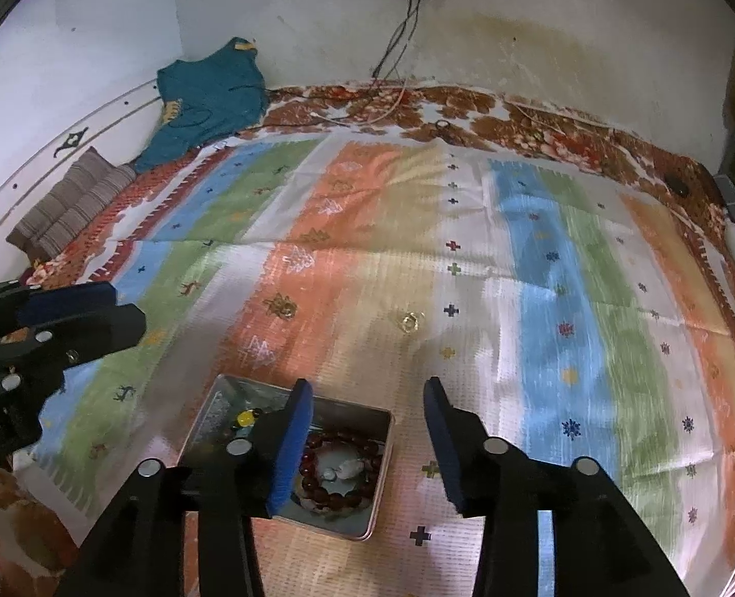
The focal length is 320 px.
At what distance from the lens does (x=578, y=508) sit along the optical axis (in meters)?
0.049

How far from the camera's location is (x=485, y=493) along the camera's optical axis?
0.062 meters

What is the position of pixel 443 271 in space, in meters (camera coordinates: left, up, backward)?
(-0.091, 0.033, -0.366)

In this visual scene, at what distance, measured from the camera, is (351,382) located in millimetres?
289

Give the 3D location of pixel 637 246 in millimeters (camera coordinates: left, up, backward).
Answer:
(-500, 104, -418)

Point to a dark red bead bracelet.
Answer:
[346,503]

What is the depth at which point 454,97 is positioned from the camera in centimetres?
76.6

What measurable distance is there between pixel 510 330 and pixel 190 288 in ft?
1.290

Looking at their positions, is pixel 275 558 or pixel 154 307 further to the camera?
pixel 154 307

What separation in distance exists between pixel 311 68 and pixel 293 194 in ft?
2.348

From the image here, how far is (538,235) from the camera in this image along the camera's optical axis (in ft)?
1.378

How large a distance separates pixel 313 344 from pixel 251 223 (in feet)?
0.806

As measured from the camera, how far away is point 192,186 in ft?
1.888

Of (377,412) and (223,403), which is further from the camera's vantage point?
(223,403)

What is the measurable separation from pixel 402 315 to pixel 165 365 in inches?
10.58

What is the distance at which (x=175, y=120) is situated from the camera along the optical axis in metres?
0.724

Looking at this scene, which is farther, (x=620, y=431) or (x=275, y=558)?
(x=620, y=431)

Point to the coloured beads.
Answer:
(245,419)

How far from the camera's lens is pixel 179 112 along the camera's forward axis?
740 mm
